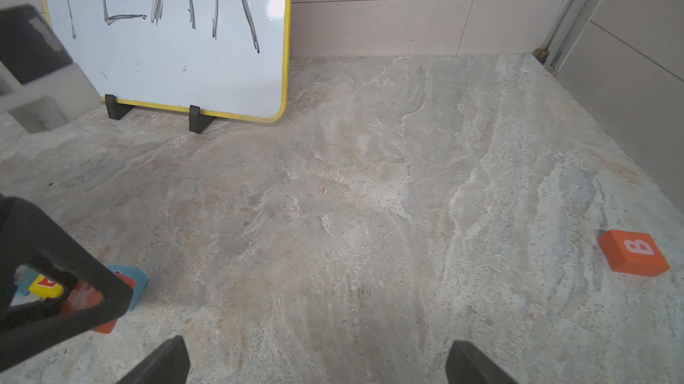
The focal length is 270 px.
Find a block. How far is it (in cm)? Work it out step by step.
Pixel: (632, 252)
Edges: (632, 274), (637, 232)
Span in the image = sqrt((637 - 632)**2 + (274 - 232)**2) = 42 px
Actual span ~ 3.5 cm
Depth = focal length * actual span / span in the image = 270 * 3.5 / 42 = 22.5 cm
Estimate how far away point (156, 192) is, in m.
0.31
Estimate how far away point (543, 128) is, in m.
0.34
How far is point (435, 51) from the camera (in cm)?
50.8
